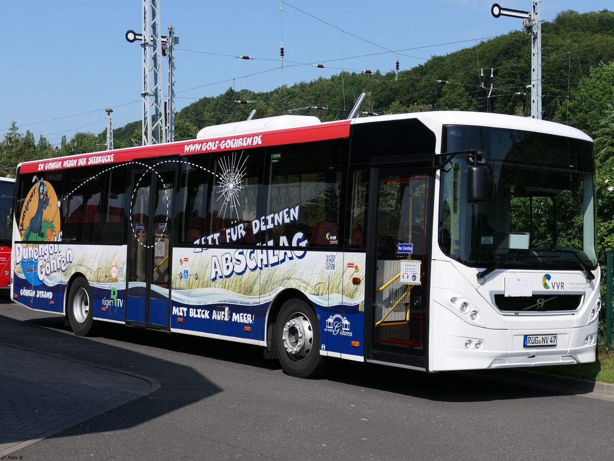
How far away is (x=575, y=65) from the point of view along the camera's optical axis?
7625 cm

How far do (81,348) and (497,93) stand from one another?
5888cm

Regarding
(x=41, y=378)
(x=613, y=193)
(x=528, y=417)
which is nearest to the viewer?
(x=528, y=417)

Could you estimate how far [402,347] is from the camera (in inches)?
375

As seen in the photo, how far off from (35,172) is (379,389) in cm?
1014

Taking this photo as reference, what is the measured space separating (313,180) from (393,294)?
211 cm

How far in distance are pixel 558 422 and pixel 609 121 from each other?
138 feet

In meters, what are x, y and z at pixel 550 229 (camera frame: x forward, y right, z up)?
(9.88, 2.92, 0.01)

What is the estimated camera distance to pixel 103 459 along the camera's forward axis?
21.8 feet

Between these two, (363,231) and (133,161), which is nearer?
(363,231)

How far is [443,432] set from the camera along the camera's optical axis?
770 cm

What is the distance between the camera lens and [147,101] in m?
25.5

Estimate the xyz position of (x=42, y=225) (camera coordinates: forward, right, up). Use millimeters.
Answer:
(16766, -5388, 110)

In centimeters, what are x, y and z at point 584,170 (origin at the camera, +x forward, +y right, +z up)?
(1030, 347, 75)

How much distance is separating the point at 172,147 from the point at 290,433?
7.16m

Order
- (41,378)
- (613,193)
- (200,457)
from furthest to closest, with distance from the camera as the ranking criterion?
(613,193) > (41,378) > (200,457)

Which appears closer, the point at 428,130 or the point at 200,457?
the point at 200,457

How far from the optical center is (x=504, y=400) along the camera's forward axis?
9570mm

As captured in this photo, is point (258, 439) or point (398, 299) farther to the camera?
point (398, 299)

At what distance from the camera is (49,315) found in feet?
66.3

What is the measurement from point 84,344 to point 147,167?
3.28m

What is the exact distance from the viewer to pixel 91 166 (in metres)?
15.5

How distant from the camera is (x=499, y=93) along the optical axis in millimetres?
66812
